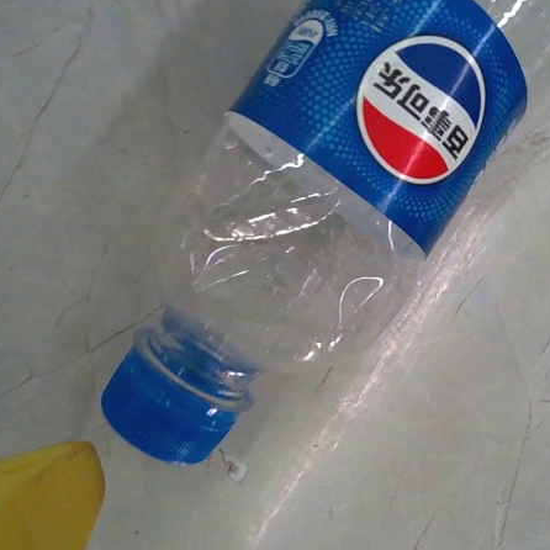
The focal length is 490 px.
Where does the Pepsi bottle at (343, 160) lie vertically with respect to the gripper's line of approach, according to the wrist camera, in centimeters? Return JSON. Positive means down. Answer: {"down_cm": -5.4}
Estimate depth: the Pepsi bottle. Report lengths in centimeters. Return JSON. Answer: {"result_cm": 8.9}
